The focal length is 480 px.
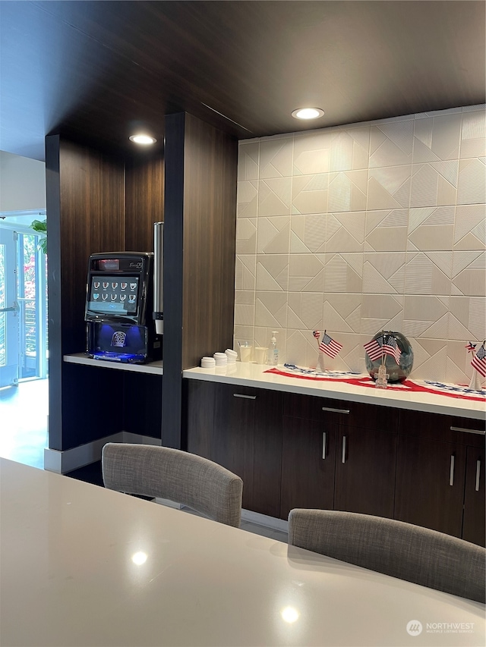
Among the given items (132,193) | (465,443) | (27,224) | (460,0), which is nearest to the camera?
(460,0)

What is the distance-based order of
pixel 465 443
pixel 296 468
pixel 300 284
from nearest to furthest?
pixel 465 443
pixel 296 468
pixel 300 284

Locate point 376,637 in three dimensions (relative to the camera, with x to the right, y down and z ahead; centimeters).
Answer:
(21, 50, 76)

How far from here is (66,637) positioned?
0.74 m

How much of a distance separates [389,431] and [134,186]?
8.82ft

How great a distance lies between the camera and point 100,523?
1.09 m

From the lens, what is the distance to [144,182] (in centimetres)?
373

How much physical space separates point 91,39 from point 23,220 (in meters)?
4.27

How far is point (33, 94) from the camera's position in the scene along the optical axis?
8.49 feet

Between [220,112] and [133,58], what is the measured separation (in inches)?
28.9

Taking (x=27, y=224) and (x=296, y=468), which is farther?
(x=27, y=224)

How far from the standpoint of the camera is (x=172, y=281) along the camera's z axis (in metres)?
2.84

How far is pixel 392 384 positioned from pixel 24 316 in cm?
530

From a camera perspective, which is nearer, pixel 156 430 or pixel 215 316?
pixel 215 316

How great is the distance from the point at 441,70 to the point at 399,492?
198 cm

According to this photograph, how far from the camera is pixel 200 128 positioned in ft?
9.49

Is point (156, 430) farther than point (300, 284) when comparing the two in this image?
Yes

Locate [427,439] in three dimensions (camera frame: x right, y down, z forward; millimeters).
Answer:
(860, 542, 2225)

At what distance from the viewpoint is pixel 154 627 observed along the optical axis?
765mm

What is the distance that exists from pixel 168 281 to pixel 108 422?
1634 mm

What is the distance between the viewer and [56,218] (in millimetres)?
3338

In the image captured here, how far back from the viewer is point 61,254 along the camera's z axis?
3.36m

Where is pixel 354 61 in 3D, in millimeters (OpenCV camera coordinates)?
(489, -1151, 2094)
